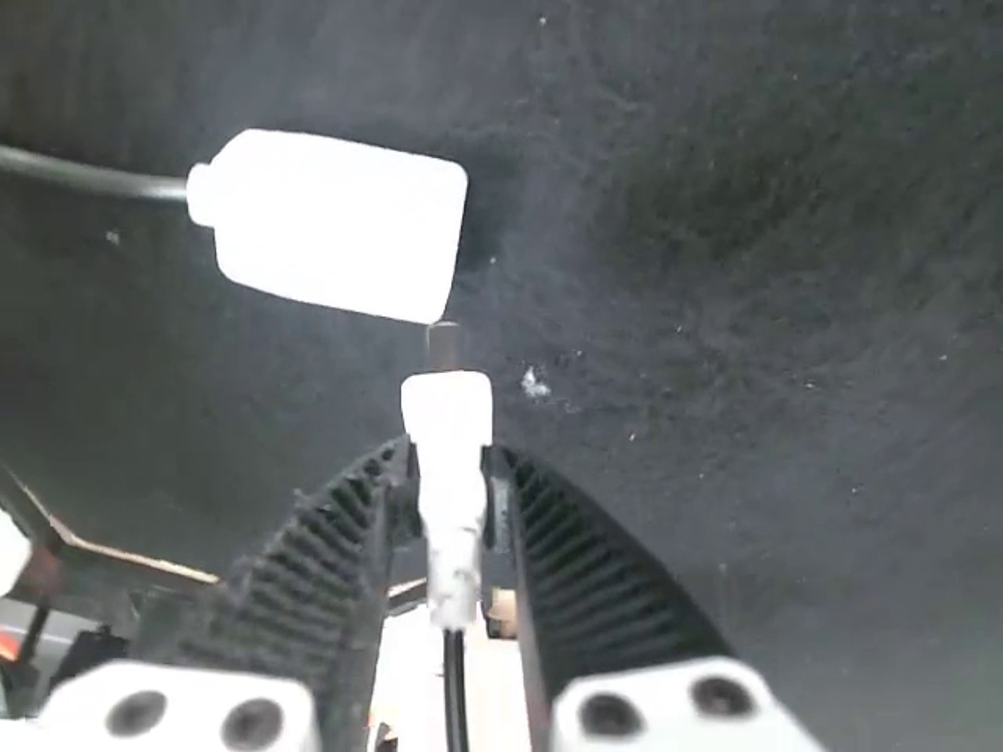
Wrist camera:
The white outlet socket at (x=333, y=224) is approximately 3.4 centimeters in width.
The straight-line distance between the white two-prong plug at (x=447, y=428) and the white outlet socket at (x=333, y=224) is 4.6 centimeters.
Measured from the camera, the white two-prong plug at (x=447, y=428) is 12.9 centimeters away.
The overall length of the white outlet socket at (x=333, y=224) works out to 5.6 centimeters.
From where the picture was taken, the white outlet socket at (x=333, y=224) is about 13.9 centimeters away.
